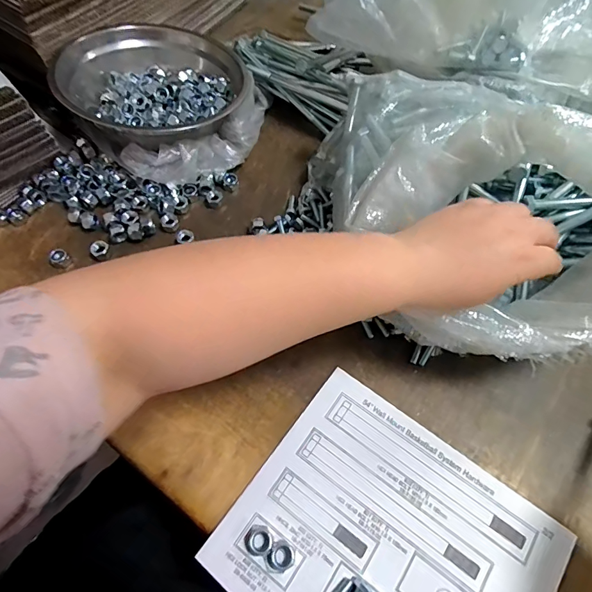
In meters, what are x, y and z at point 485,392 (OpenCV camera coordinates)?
(0.172, 0.088, 0.370)

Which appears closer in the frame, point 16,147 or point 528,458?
point 528,458

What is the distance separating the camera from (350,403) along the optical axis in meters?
0.36

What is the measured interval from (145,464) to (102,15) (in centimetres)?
51.8

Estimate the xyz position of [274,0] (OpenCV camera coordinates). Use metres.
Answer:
(-0.036, -0.497, 0.686)

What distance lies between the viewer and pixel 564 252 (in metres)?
0.37

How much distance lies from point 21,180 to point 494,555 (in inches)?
23.02

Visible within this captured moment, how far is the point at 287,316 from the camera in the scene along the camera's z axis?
0.25 m

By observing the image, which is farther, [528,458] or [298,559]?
[528,458]

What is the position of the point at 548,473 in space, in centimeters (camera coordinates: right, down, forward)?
(21.1, 14.8, 34.1)

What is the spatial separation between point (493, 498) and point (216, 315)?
0.27 m

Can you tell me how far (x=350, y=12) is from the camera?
424 millimetres

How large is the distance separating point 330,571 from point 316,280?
0.728 feet

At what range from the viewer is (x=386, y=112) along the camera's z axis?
1.194 ft

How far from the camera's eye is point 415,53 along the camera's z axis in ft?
1.39

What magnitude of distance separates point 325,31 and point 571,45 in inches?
10.18

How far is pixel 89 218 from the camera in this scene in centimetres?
44.6

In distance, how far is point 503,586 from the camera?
0.986ft

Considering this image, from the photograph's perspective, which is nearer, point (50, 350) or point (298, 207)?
point (50, 350)

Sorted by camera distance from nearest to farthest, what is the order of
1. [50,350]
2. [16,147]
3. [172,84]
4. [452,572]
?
[50,350]
[452,572]
[16,147]
[172,84]

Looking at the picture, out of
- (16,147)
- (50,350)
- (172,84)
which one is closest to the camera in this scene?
(50,350)

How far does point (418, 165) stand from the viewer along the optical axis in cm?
30.2

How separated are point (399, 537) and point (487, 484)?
8.5 cm
